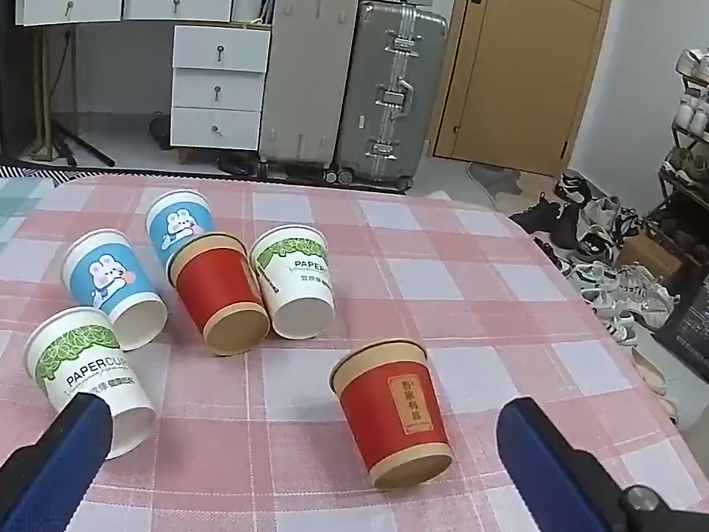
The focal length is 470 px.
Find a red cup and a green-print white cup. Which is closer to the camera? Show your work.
Red cup: pixel (380, 383), depth: about 28.5 cm
Green-print white cup: pixel (288, 258), depth: about 39.7 cm
Depths: 28.5 < 39.7
Closer: red cup
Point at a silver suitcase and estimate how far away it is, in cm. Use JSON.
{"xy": [313, 16], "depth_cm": 149.8}
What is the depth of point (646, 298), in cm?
131.2
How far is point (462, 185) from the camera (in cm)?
213.7
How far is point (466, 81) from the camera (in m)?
2.221
